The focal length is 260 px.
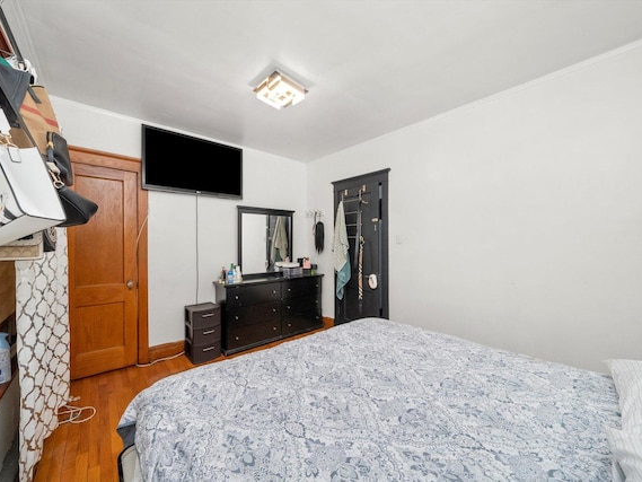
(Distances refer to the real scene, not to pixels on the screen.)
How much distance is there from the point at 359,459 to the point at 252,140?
11.4ft

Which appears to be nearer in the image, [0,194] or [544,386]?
[0,194]

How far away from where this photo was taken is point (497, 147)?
2.39m

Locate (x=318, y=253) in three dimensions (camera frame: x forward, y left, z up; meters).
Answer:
(4.21, 0.04, -0.20)

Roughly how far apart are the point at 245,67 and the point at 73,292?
2.64 m

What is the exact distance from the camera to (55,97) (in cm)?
239

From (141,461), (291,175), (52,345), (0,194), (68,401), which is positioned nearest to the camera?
(0,194)

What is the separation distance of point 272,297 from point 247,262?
24.9 inches

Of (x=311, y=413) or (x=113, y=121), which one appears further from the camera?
(x=113, y=121)

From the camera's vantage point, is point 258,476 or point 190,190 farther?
point 190,190

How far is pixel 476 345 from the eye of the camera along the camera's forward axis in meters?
1.74

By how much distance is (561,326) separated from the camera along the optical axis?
206 centimetres

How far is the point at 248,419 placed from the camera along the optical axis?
100 centimetres

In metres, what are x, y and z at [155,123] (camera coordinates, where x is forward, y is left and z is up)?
(2.91, 1.88, 1.33)

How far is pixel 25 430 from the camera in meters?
1.42

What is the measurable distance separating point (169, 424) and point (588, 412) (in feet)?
5.42

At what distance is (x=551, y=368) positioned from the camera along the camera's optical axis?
1425 mm

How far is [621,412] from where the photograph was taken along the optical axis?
100cm

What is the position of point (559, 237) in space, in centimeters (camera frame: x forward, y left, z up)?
(207, -189, 3)

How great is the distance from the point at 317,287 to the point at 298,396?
2815 mm

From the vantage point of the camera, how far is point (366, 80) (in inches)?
86.8

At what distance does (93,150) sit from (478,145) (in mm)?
3804

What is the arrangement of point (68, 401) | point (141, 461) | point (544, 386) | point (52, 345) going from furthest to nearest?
point (68, 401) > point (52, 345) > point (544, 386) > point (141, 461)
